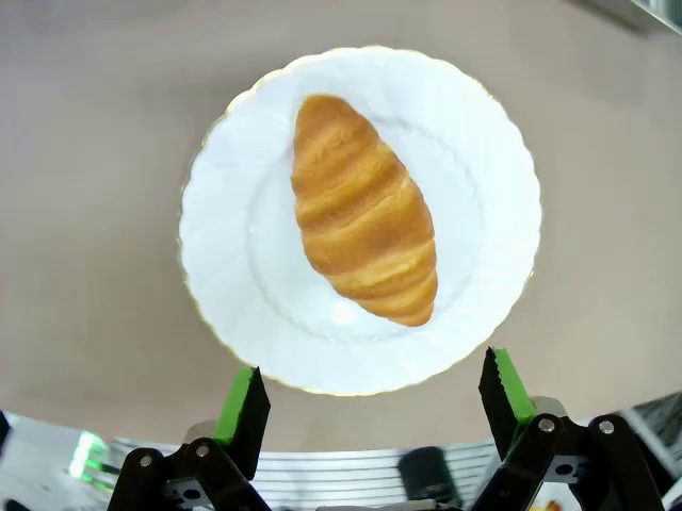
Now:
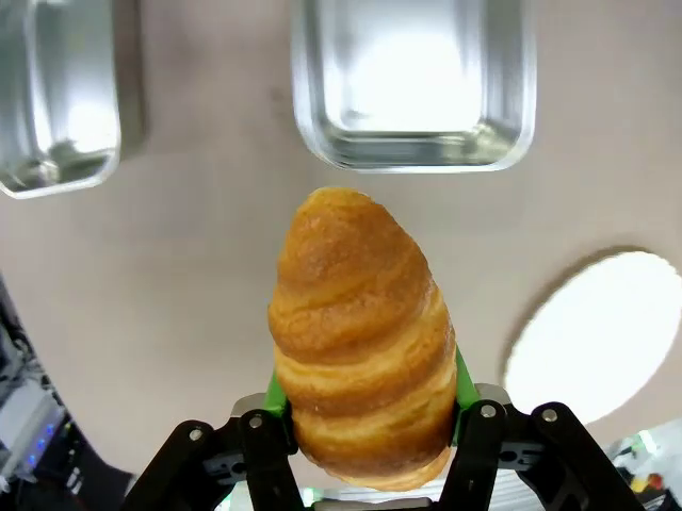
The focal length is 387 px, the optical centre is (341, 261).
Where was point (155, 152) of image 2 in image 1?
out of view
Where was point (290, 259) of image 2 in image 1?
moved
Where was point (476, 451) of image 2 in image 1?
on the gripper
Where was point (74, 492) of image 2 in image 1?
out of view
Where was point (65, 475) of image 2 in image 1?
out of view
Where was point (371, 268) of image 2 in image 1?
moved
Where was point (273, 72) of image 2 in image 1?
out of view
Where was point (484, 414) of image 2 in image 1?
on the gripper
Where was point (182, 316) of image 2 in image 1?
out of view
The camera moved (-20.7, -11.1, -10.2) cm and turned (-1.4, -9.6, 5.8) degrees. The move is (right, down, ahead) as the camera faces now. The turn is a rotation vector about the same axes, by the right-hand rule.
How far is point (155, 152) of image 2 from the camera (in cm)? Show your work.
Match in image 1: out of view, so can't triangulate
Estimated depth ~ 24.9 cm
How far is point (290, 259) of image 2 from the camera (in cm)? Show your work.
Match in image 1: it moved, so can't triangulate
Estimated depth ~ 9.6 cm
